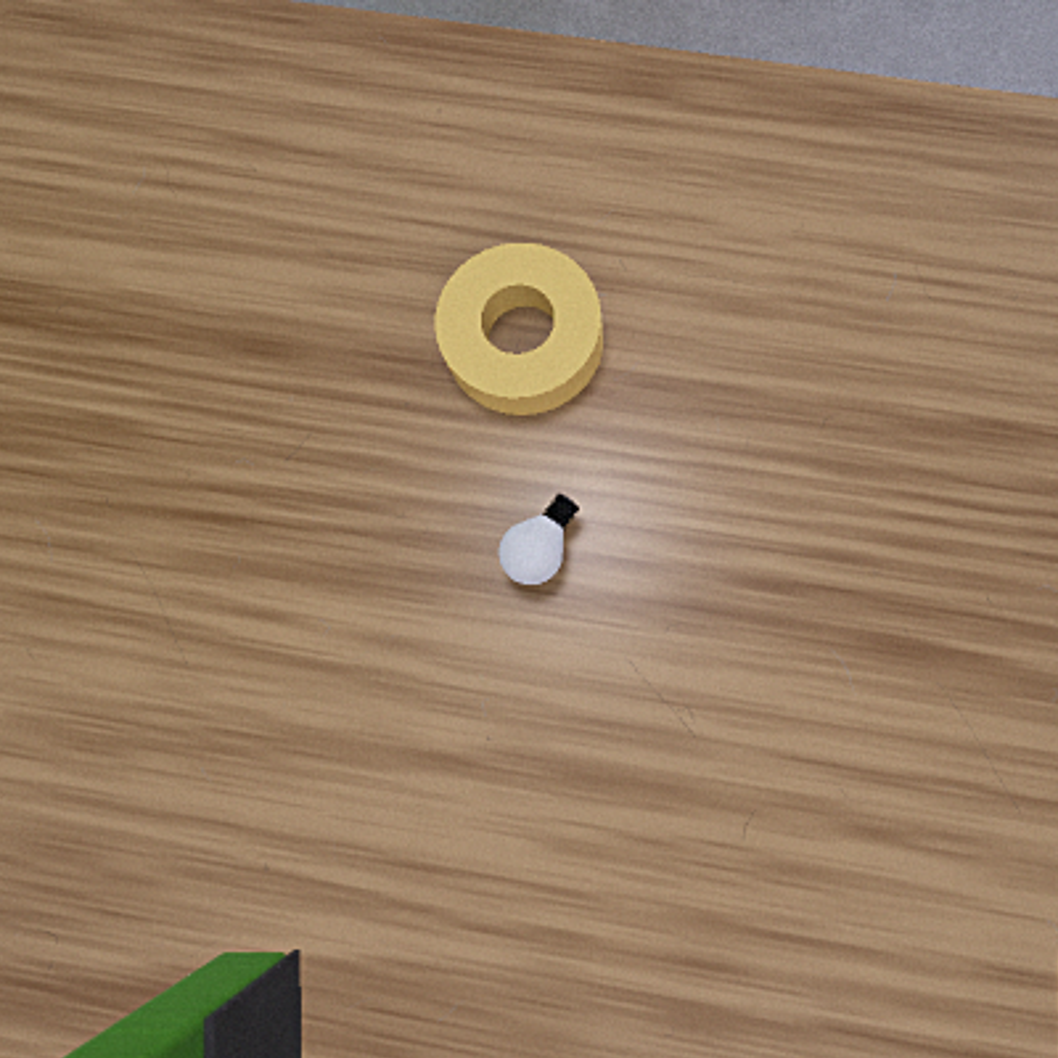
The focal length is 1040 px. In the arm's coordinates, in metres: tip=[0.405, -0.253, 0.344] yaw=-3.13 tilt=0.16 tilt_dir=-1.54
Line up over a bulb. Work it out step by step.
Bulb: pixel (538, 543)
Where the gripper would land: (677, 895)
Gap right in the image ≈ -0.055 m
Gap up in the image ≈ 0.141 m
Image right, in the arm's axes = (cos(yaw), sin(yaw)) = (cos(-3.13), sin(-3.13)) = (-1.000, -0.012)
Image up, in the arm's axes = (-sin(yaw), cos(yaw)) = (0.012, -1.000)
Move = gap right * image right + gap up * image up = -0.055 * (-1.000, -0.012) + 0.141 * (0.012, -1.000) = (0.057, -0.140) m
New position = tip + move = (0.405, -0.253) + (0.057, -0.140) = (0.462, -0.393) m
Length of the move = sqrt(0.057^2 + (-0.140)^2) = 0.151 m
Lined up to begin with (within 0.02 m)? 0.151 >= 0.02, so no
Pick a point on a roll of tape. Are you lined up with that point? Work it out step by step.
Roll of tape: pixel (509, 289)
Where the gripper would land: (677, 895)
Gap right in the image ≈ -0.071 m
Gap up in the image ≈ 0.257 m
Image right, in the arm's axes = (cos(yaw), sin(yaw)) = (cos(-3.13), sin(-3.13)) = (-1.000, -0.012)
Image up, in the arm's axes = (-sin(yaw), cos(yaw)) = (0.012, -1.000)
Move = gap right * image right + gap up * image up = -0.071 * (-1.000, -0.012) + 0.257 * (0.012, -1.000) = (0.074, -0.256) m
New position = tip + move = (0.405, -0.253) + (0.074, -0.256) = (0.479, -0.509) m
Length of the move = sqrt(0.074^2 + (-0.256)^2) = 0.266 m
Lined up (within 0.02 m)? 0.266 >= 0.02, so no
